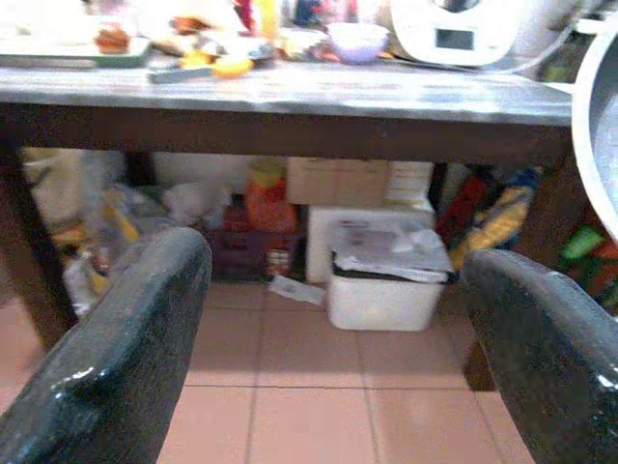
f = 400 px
Depth-wise, the spot at (156, 217) exceeds the spot at (228, 72) by 45.4 centimetres.
Measured in 3D, the distance from the spot at (388, 194) to the spot at (156, 217) is 70.5 centimetres.
The spot at (147, 267) appears at a camera distance of 7.5 centimetres.
The distance from the spot at (563, 212) to the spot at (290, 442) is 73.8 centimetres.
The camera depth at the spot at (290, 442) is 88.2 centimetres.
From the viewpoint of this photo, the spot at (563, 212) is 71.5 centimetres away.
